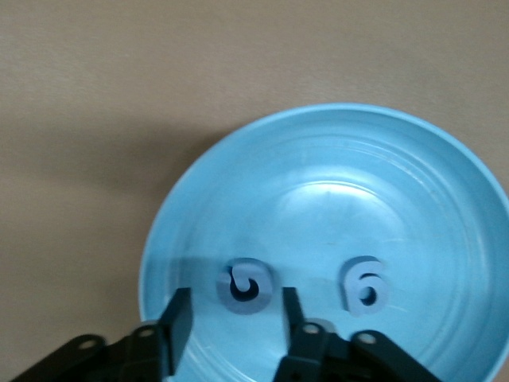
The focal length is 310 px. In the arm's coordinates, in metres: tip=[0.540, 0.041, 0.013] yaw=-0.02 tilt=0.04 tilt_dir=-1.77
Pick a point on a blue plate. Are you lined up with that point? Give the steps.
Blue plate: pixel (316, 187)
Going straight down, the gripper lands at: (236, 297)
Error right in the picture: about 0.044 m
Error up in the picture: about 0.061 m
Picture right, in the arm's axes = (cos(yaw), sin(yaw)) = (cos(-0.02), sin(-0.02)) = (1.000, -0.020)
Picture up, in the arm's axes = (-sin(yaw), cos(yaw)) = (0.020, 1.000)
Move = error right * picture right + error up * picture up = 0.044 * (1.000, -0.020) + 0.061 * (0.020, 1.000) = (0.045, 0.060) m
Goal = tip + move = (0.540, 0.041) + (0.045, 0.060) = (0.585, 0.101) m
Length of the move = sqrt(0.045^2 + 0.060^2) = 0.075 m
Lined up (within 0.02 m)? 0.075 >= 0.02, so no
